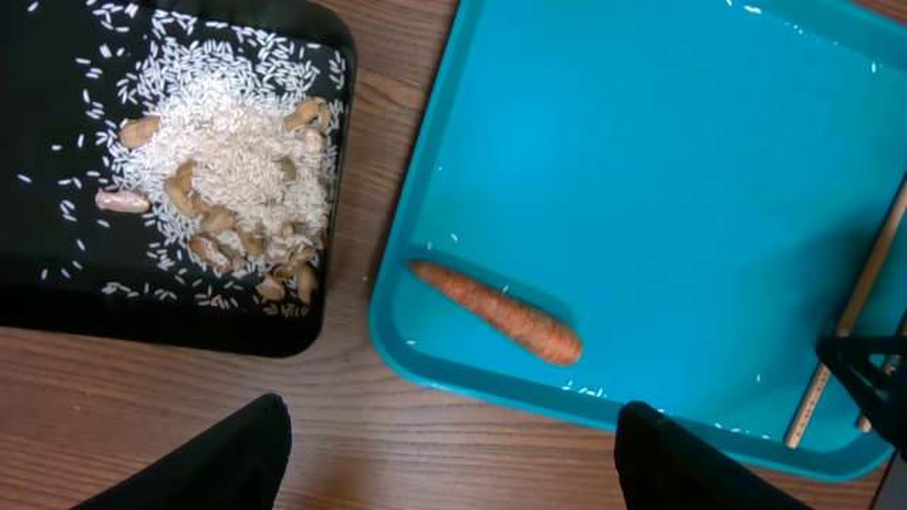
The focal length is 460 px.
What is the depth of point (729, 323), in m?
0.325
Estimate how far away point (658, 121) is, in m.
0.289
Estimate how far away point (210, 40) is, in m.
0.253
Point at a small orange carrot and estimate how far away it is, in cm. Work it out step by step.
Position in the image: (495, 315)
Edges: (408, 263), (579, 354)
Size in pixels = √((579 − 408)² + (354 − 263)²) = 194 px
Actual size ≈ 12.3 cm
Distance from the camera = focal length × actual size / size in pixels = 460 × 12.3 / 194 = 29.2 cm
